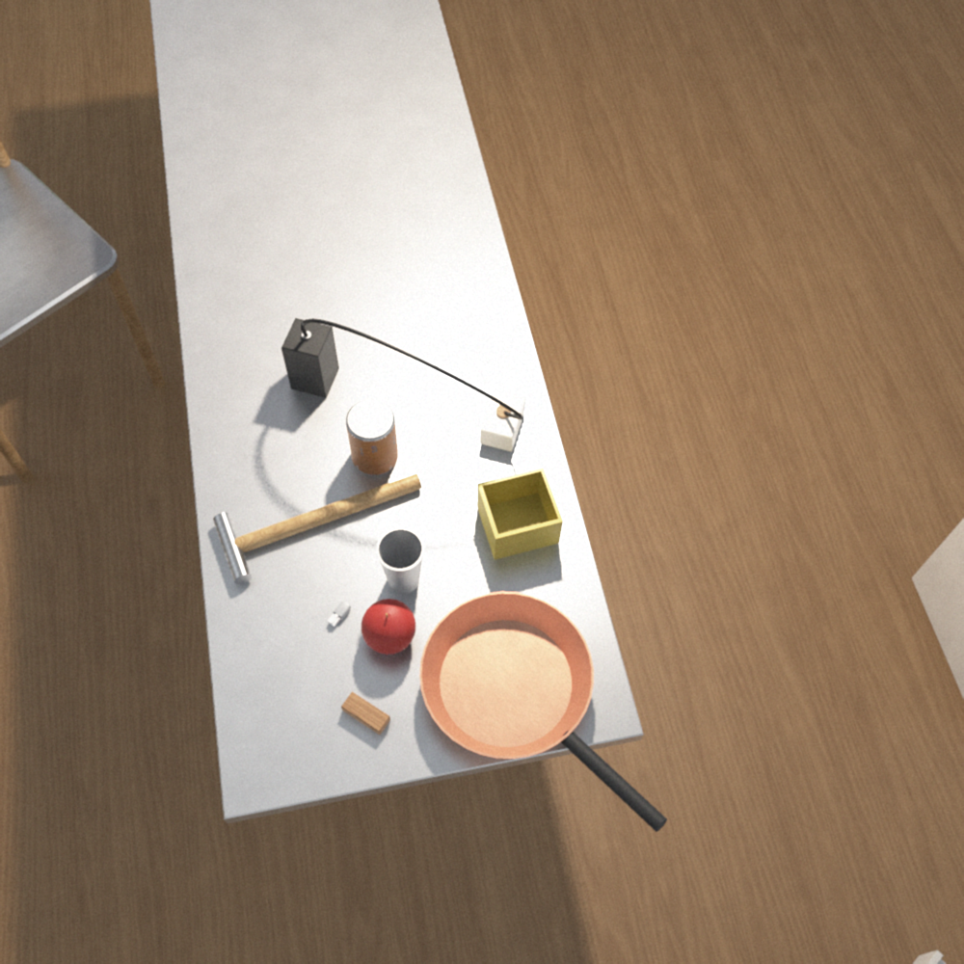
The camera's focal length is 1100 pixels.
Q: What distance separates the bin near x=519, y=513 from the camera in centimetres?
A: Approximately 168 centimeters.
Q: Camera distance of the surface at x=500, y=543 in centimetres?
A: 160 centimeters or so.
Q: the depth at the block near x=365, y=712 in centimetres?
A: It's roughly 151 centimeters from the lens.
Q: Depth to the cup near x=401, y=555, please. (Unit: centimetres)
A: Depth: 161 centimeters.
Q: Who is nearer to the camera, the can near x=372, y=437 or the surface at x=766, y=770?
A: Should be the can near x=372, y=437.
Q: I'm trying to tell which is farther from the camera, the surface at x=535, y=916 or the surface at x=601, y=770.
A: The surface at x=535, y=916 is deeper.
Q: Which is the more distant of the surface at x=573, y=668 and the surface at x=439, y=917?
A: Probably the surface at x=439, y=917.
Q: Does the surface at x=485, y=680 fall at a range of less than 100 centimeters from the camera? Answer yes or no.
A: No.
